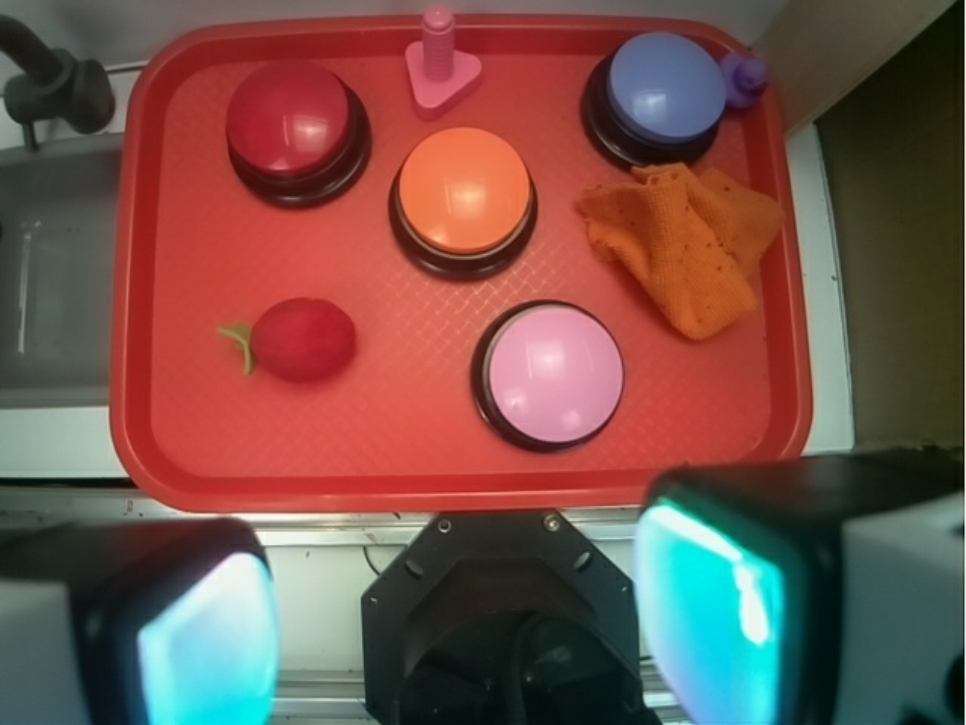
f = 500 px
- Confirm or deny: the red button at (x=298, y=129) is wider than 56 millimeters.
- Yes
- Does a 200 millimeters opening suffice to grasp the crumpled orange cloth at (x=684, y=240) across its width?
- Yes
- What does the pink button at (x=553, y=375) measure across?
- 84 millimeters
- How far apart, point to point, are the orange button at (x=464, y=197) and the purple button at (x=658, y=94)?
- 128 millimeters
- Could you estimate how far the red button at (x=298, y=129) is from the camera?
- 274 millimeters
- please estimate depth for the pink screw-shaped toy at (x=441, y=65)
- 283 millimeters
